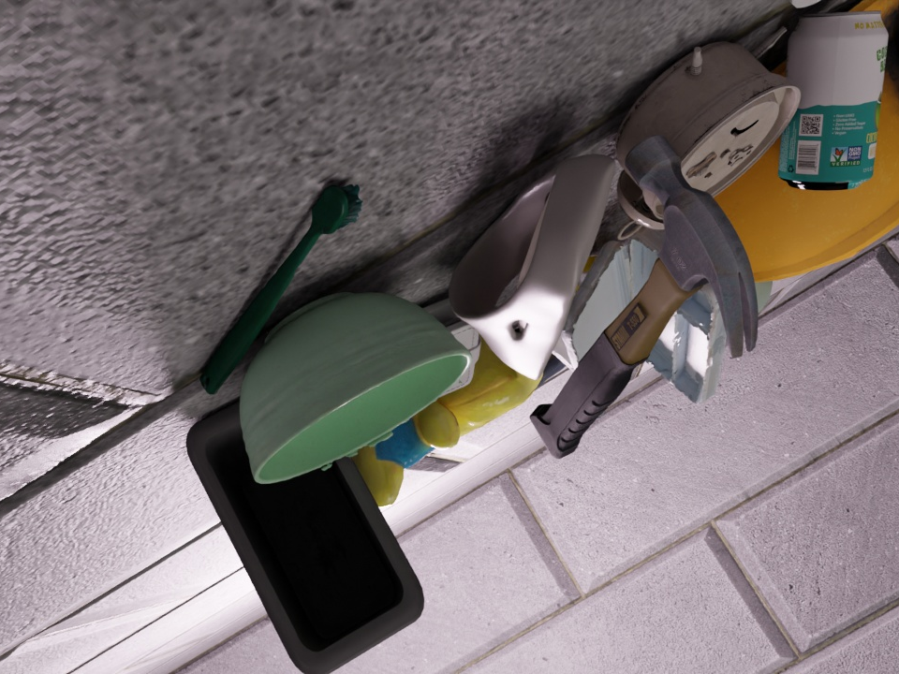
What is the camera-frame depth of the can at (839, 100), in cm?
52.3
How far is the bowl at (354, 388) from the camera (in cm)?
53.2
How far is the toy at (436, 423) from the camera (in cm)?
77.3
